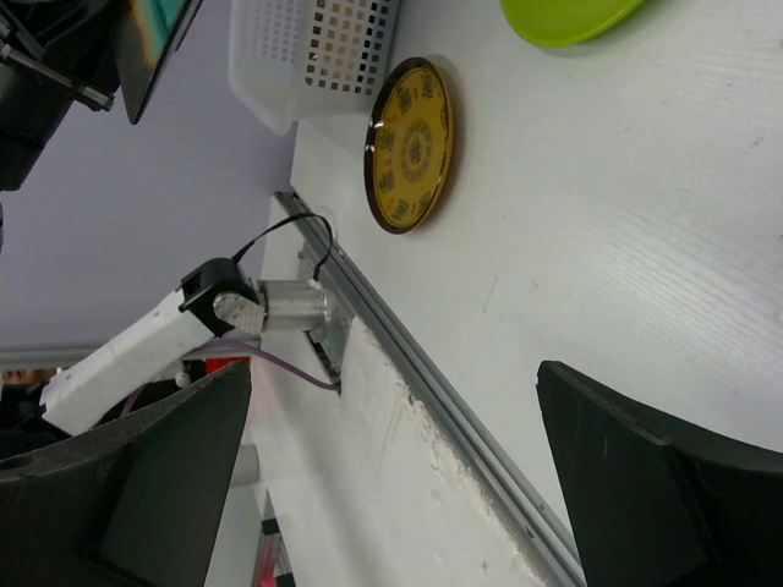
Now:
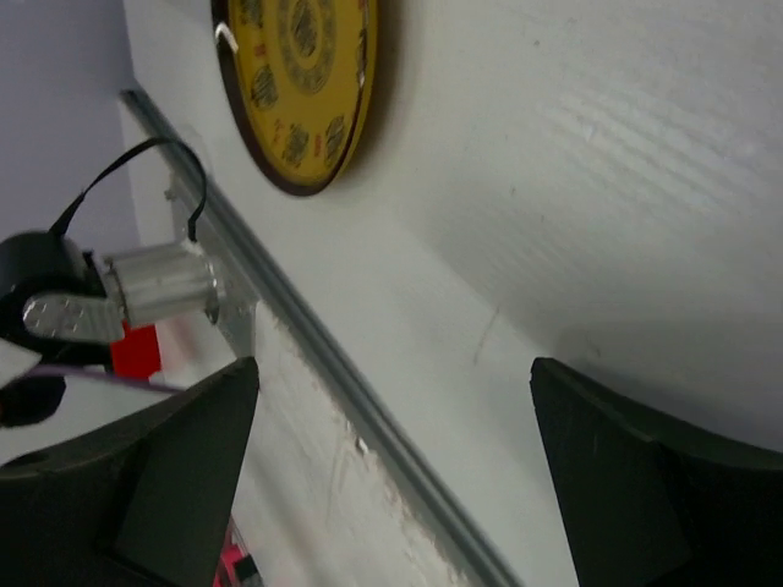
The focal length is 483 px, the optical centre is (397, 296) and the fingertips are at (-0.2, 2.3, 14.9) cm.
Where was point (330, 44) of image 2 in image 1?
[428, 158]
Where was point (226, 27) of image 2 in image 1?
[372, 147]
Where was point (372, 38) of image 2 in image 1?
[449, 155]
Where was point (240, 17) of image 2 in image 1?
[380, 145]
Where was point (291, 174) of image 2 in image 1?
[396, 223]
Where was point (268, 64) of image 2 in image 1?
[391, 169]
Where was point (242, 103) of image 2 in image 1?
[373, 187]
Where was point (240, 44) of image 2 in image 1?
[377, 158]
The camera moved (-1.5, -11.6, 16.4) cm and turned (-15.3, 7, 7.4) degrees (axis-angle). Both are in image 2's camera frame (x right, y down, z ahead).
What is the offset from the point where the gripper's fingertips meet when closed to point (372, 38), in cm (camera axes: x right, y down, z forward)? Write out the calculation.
Same point in image 1: (449, 155)
Lens distortion: small
With the camera's turn undone = (449, 155) rotated by (15.3, -7, -7.4) degrees = (362, -2)
Shift in y = -2 - 38 = -40 px
Pixels from centre = -2 - 296 = -298 px
Depth = (focal length * move down - pixels from centre * move ahead) / shift = (483 * (-11.6) - (-298) * 16.4) / (-40) = (-5602.8 - (-4887.2)) / (-40) = -715.6 / (-40) = 17.9 cm
Right of the camera = (x - centre x) * depth / focal length = (372 - 397) * 17.9 / 483 = -0.9 cm
Down from the camera = (y - centre y) * depth / focal length = (38 - 296) * 17.9 / 483 = -9.6 cm
From the fingertips = (right, down, depth) - fingertips = (-0.9, -9.6, 17.9) - (-0.2, 2.3, 14.9) = (-0.7, -11.9, 3.0) cm
Would closing now pinch that exact spot? no
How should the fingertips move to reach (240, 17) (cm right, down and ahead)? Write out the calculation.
Same point in image 1: (380, 145)
Lens distortion: too large to triangulate
Depth: about 25.7 cm
Right of the camera: about -8.5 cm
Down from the camera: about -15.1 cm
From the fingertips = (right, down, depth) - fingertips = (-8.5, -15.1, 25.7) - (-0.2, 2.3, 14.9) = (-8.3, -17.4, 10.8) cm
Would closing now pinch that exact spot? no
